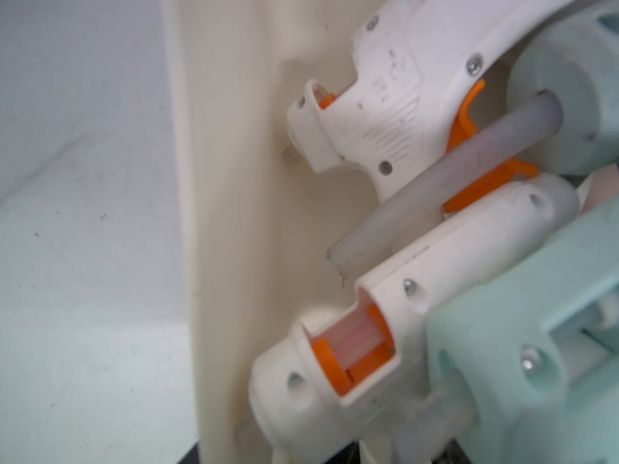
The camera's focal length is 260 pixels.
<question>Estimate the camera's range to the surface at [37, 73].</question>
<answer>Estimated at 111 mm.</answer>
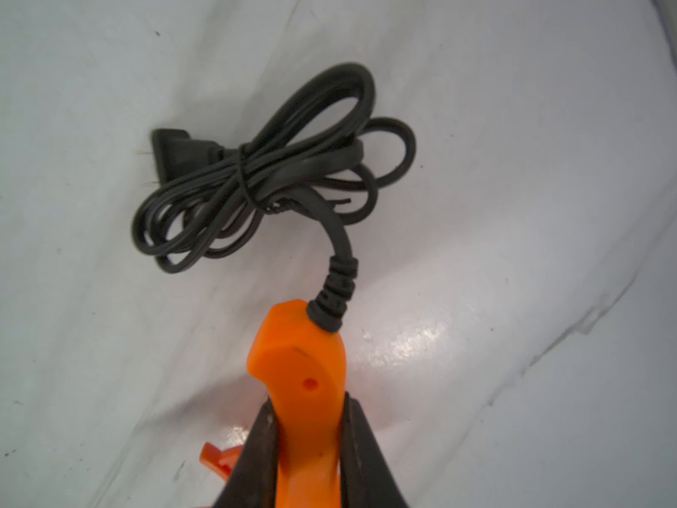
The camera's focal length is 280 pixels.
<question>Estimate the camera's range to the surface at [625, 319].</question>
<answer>Estimated at 129 mm.</answer>
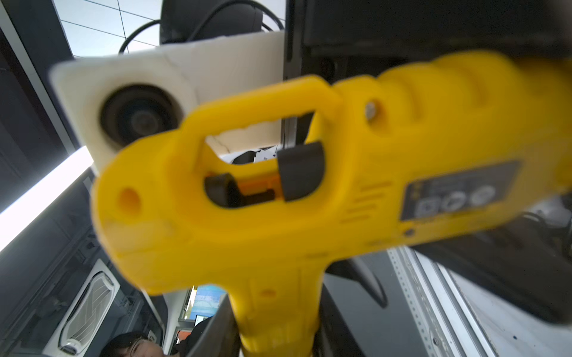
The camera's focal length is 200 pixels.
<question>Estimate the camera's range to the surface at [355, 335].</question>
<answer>Estimated at 418 mm.</answer>
